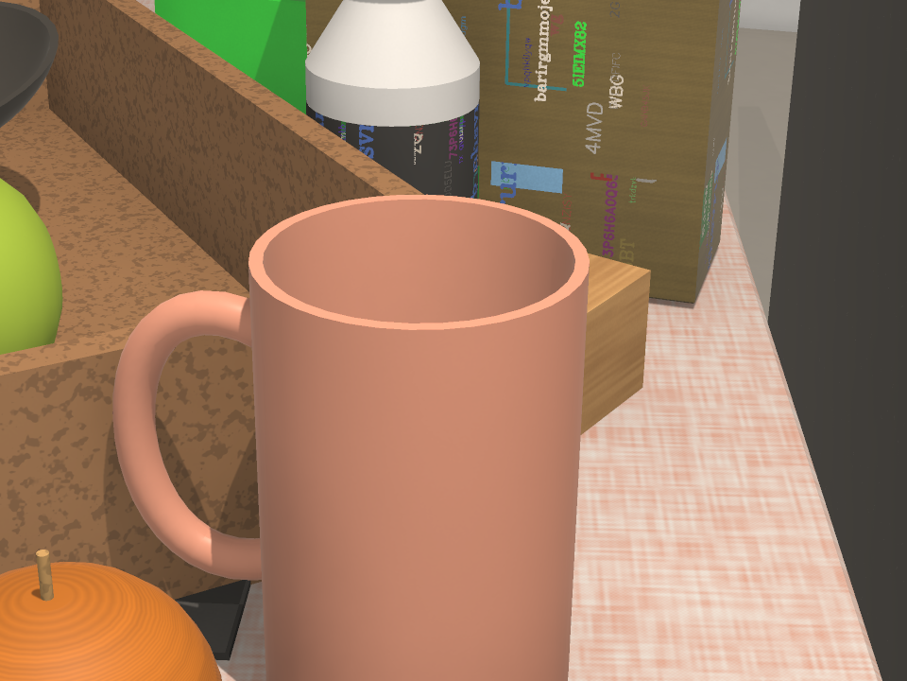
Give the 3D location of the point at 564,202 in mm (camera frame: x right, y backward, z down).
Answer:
(39, -601, -48)

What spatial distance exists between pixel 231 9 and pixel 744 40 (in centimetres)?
312.4

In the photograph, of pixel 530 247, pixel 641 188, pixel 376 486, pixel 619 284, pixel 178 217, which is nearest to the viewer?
pixel 376 486

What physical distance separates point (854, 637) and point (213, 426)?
0.168 meters

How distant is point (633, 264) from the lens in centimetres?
60.3

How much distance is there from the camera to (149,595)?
34.7 centimetres

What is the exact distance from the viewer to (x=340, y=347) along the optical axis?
0.343 metres

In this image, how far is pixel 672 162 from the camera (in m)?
0.583

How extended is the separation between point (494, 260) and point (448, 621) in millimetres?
86

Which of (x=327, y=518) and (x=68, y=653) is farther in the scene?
(x=327, y=518)

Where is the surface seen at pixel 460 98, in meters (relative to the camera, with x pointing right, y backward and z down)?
(0.002, -0.551, -0.077)

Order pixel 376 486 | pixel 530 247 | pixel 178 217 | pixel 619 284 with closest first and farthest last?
pixel 376 486 → pixel 530 247 → pixel 619 284 → pixel 178 217

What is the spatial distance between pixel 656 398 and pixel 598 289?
46 mm

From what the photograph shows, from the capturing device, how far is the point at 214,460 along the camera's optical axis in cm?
42.8

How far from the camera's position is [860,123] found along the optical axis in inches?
53.29

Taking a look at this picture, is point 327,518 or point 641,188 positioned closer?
point 327,518

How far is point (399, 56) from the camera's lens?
0.540m

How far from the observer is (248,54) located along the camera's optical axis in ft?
2.443

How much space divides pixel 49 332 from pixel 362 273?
14.2cm

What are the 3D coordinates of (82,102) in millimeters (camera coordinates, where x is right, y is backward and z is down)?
(-158, -735, -101)

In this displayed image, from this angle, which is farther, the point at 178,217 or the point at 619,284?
the point at 178,217

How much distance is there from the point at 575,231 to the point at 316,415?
10.50 inches

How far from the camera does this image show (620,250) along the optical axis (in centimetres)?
60.2
